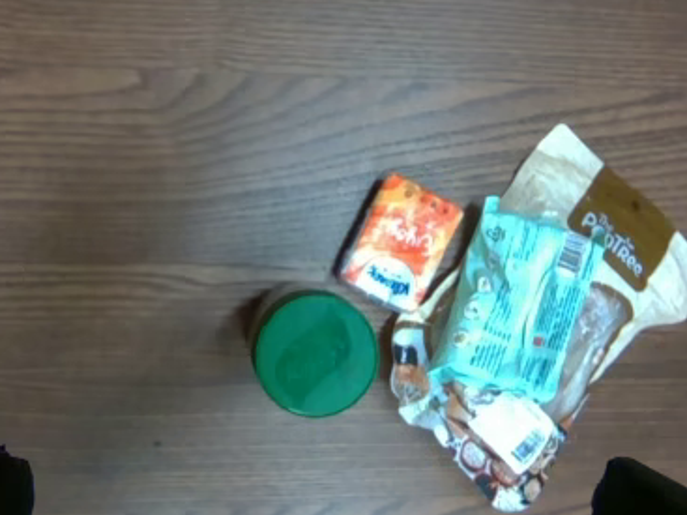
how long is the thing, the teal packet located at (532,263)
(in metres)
Around 0.107 m long.
